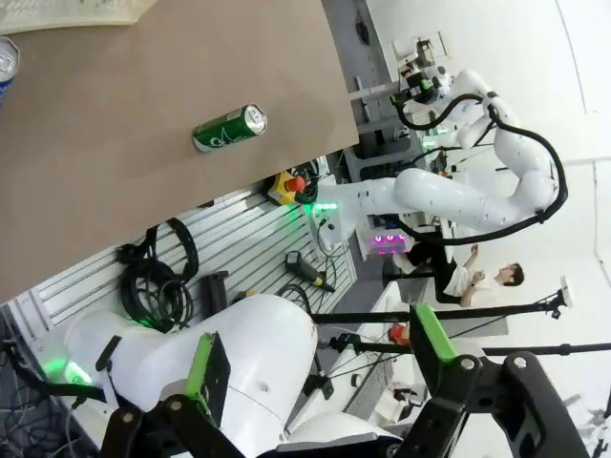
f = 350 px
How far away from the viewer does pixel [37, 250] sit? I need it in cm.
Approx. 34.6 cm.
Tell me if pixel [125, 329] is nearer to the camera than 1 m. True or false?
True.
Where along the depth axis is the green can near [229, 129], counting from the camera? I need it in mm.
Approx. 529 mm.
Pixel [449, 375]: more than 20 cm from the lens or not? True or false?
False.
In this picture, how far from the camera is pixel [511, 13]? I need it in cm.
Approx. 302.2 cm.
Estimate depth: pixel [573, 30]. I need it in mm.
Approx. 2673 mm.
